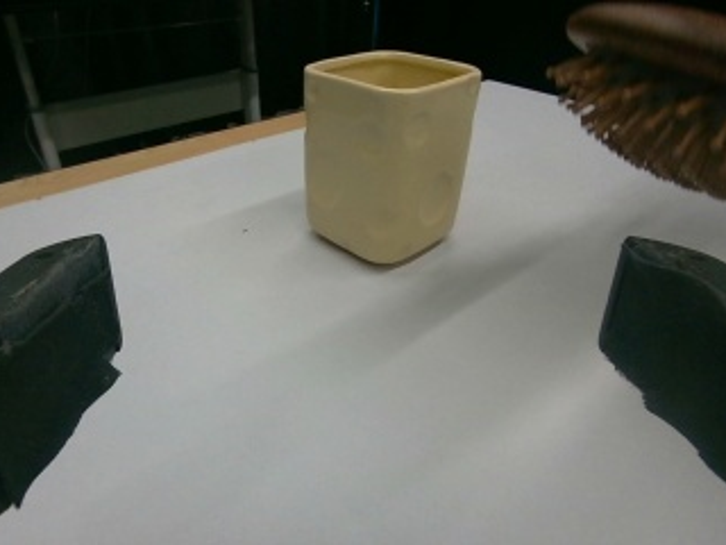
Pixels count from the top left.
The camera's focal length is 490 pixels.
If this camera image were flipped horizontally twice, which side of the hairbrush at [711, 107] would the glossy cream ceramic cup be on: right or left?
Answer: Left
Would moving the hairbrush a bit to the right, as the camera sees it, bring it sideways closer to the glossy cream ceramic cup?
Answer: No
